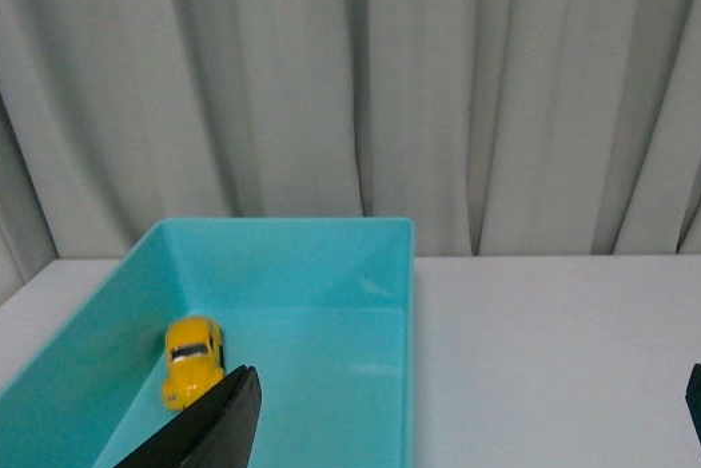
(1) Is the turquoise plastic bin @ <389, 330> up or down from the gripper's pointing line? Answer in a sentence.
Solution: Go down.
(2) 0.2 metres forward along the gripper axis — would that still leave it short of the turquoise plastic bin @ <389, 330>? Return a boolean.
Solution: true
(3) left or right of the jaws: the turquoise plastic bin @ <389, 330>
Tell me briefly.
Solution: Left, no doubt.
